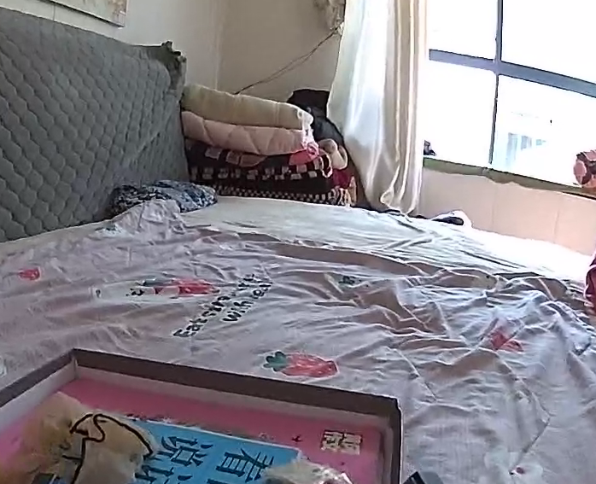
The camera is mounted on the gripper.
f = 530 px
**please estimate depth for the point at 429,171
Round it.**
2.9 m

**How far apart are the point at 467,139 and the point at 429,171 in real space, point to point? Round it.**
0.7 m

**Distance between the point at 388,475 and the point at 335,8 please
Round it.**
2.8 m

